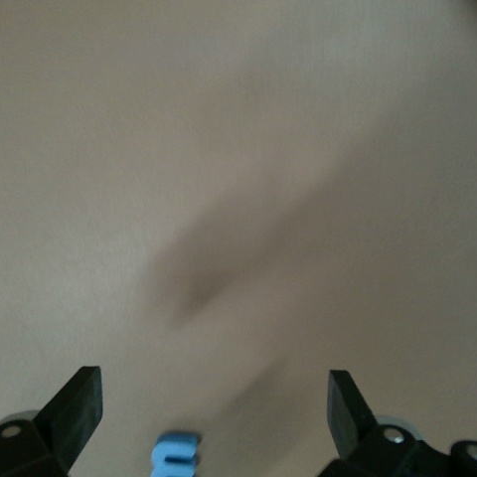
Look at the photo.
sideways offset of the blue letter from fingertips (m; positive means right) = -0.025
wrist cam up-down from the tool axis to the blue letter (m; count down as positive) = +0.061
fingertip approach offset of the blue letter (m) = 0.047
